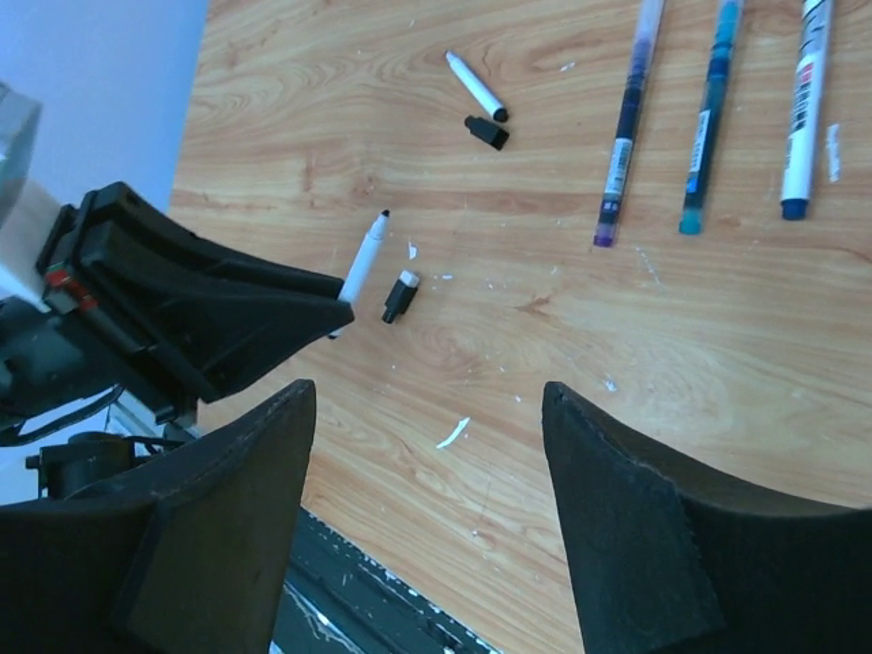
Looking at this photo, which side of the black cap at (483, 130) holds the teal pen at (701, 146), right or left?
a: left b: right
b: right

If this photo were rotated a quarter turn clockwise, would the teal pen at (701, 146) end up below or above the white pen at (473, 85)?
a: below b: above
a: below

